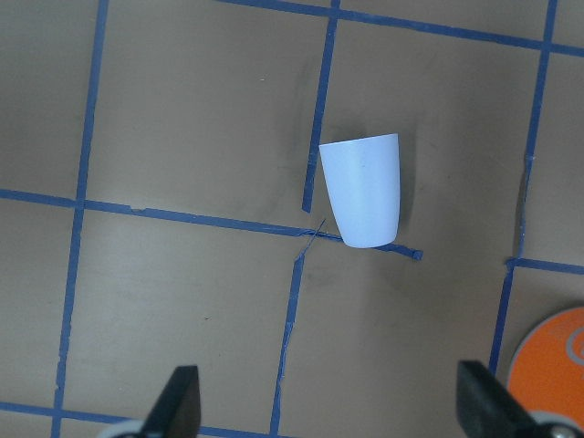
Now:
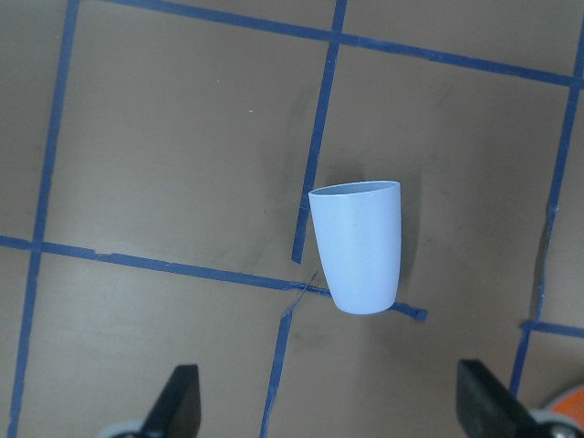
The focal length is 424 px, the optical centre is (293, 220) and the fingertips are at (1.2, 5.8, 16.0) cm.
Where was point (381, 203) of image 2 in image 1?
[384, 147]
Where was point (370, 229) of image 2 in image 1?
[372, 171]
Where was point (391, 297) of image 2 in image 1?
[393, 235]
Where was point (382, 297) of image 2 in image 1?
[386, 233]
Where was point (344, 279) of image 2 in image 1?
[352, 217]
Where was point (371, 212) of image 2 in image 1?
[376, 154]
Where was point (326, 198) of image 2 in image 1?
[334, 145]
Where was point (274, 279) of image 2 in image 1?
[287, 227]
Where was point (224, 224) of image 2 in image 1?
[241, 180]
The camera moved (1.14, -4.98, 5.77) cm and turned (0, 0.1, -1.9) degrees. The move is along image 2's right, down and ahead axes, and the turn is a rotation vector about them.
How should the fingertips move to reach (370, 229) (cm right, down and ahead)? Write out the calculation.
Match in image 1: (372, 171)
Lens distortion: small
With the camera's turn undone = (372, 171) rotated by (0, -0.1, 1.9) degrees = (373, 174)
Parallax in y = 174 - 229 = -55 px
Pixels from centre = 174 - 220 = -46 px
Depth = (focal length · move down - pixels from centre · move ahead) / parallax = (424 · (-4.98) - (-46) · 5.77) / (-55) = (-2111.52 - (-265.42)) / (-55) = -1846.1 / (-55) = 33.6 cm
Right of the camera = (x - centre x) · depth / focal length = (370 - 293) · 33.6 / 424 = 6.1 cm
Down from the camera = (y - centre y) · depth / focal length = (229 - 220) · 33.6 / 424 = 0.7 cm
From the fingertips = (right, down, depth) - fingertips = (6.1, 0.7, 33.6) - (1.2, 5.8, 16.0) = (4.9, -5.1, 17.6) cm
Between the fingers? no
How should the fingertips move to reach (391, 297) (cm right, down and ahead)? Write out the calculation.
Match in image 1: (393, 235)
Lens distortion: small
With the camera's turn undone = (393, 235) rotated by (0, -0.1, 1.9) degrees = (392, 238)
Parallax in y = 238 - 297 = -59 px
Pixels from centre = 238 - 220 = 18 px
Depth = (focal length · move down - pixels from centre · move ahead) / parallax = (424 · (-4.98) - 18 · 5.77) / (-59) = (-2111.52 - 103.86) / (-59) = -2215.38 / (-59) = 37.5 cm
Right of the camera = (x - centre x) · depth / focal length = (391 - 293) · 37.5 / 424 = 8.7 cm
Down from the camera = (y - centre y) · depth / focal length = (297 - 220) · 37.5 / 424 = 6.8 cm
From the fingertips = (right, down, depth) - fingertips = (8.7, 6.8, 37.5) - (1.2, 5.8, 16.0) = (7.5, 1.0, 21.5) cm
Between the fingers? no
